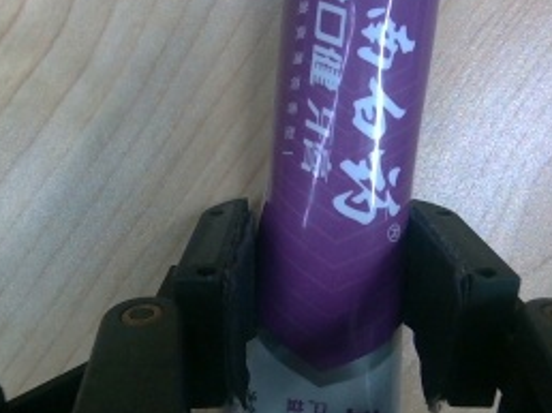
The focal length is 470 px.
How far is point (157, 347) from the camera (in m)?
0.063
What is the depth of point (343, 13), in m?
0.071
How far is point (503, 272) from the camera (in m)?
0.069
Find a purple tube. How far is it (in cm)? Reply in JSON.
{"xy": [360, 22], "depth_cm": 7.1}
